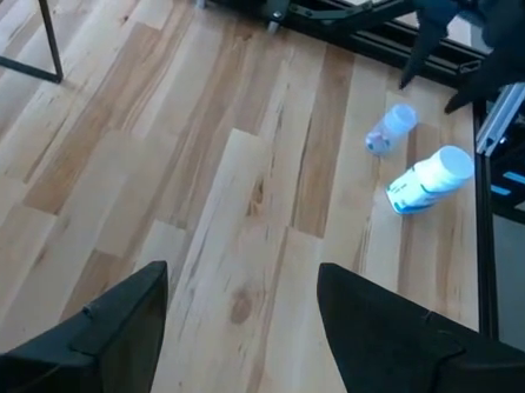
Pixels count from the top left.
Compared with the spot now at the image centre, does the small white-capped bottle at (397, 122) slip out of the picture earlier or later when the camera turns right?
Later.
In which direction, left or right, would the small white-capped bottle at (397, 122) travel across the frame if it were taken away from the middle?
Right.
